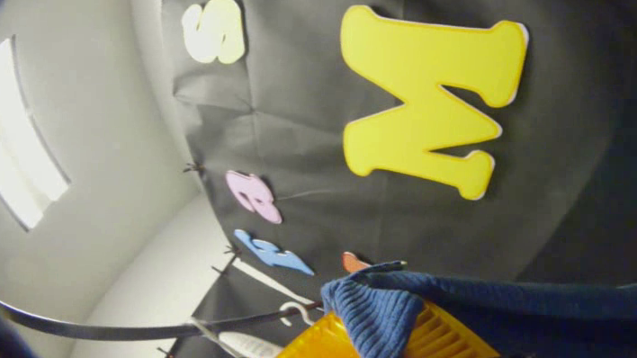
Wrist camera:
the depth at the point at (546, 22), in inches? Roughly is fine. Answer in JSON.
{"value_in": 9}

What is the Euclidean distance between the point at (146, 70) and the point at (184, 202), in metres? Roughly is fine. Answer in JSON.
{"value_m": 1.20}

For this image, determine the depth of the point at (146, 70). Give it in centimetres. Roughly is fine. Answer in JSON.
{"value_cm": 168}

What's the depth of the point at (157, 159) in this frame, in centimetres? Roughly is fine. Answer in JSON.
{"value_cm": 195}

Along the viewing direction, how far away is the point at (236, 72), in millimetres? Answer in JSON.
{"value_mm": 653}

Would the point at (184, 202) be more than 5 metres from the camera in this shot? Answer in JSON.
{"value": false}

